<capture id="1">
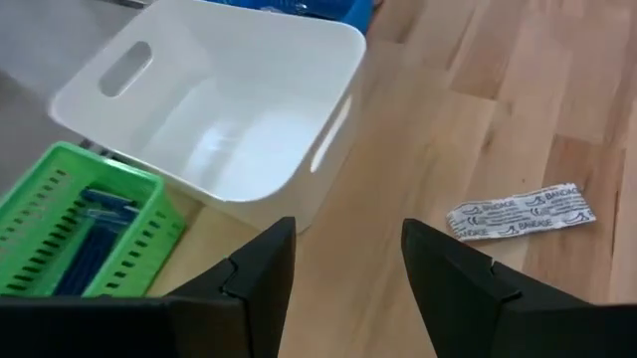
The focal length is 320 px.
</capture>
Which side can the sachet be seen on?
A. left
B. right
B.

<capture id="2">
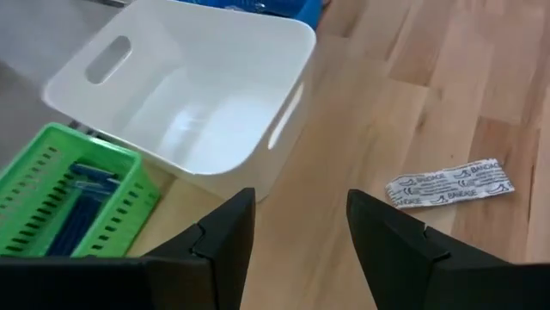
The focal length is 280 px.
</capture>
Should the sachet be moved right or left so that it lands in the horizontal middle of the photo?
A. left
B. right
A.

